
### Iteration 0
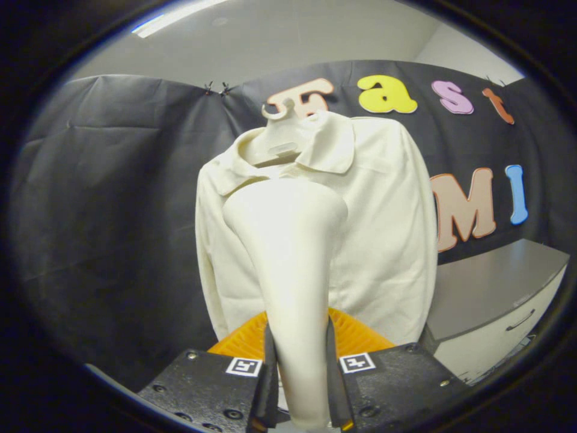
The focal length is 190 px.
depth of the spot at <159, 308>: 17.4 in
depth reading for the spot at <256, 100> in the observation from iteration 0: 29.6 in
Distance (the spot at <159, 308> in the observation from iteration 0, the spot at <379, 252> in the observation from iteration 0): 25.3 in

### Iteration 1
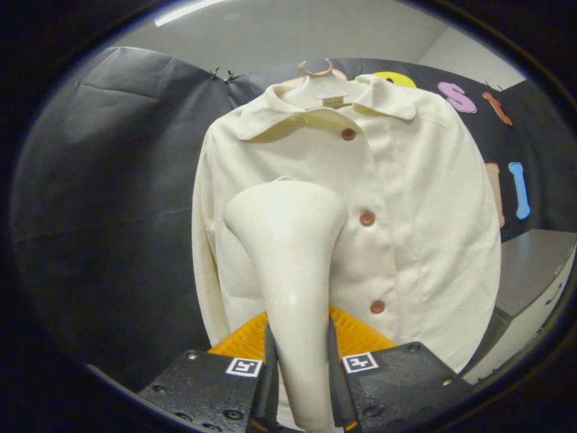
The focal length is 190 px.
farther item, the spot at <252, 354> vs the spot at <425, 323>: The spot at <425, 323>
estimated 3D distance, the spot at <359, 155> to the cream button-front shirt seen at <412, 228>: 4.0 in
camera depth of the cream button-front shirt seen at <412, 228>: 6.4 in

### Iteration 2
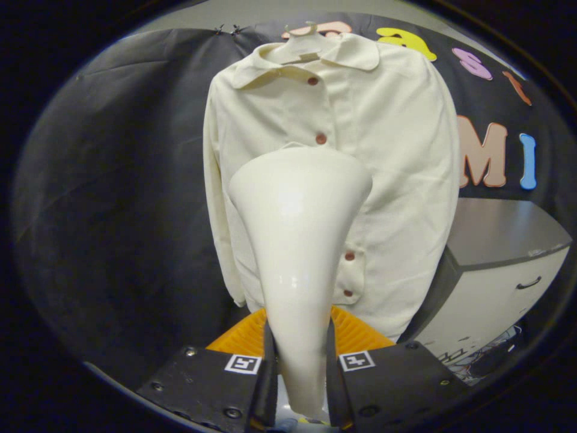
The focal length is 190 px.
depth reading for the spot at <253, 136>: 9.2 in

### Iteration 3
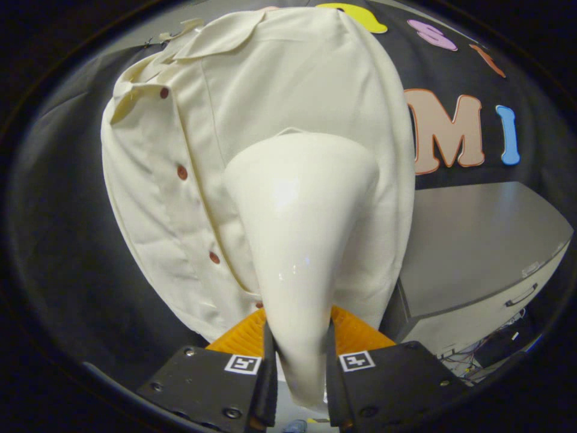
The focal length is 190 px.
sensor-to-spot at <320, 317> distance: 3.7 in
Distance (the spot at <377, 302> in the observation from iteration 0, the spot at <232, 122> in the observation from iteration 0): 37.7 in
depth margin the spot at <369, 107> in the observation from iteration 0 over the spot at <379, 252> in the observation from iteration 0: 13.8 in
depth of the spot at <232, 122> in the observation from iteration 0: 31.4 in
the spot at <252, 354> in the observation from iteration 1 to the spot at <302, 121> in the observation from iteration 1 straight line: 9.7 in
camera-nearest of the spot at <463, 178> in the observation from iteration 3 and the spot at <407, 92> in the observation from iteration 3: The spot at <407, 92> in the observation from iteration 3
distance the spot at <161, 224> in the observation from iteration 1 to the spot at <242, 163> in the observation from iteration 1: 12.9 in
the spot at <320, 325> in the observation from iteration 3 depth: 3.7 in
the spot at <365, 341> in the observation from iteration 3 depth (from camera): 3.0 in
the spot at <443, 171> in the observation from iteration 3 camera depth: 19.3 in
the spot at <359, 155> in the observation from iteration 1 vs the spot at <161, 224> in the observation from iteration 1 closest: The spot at <359, 155> in the observation from iteration 1
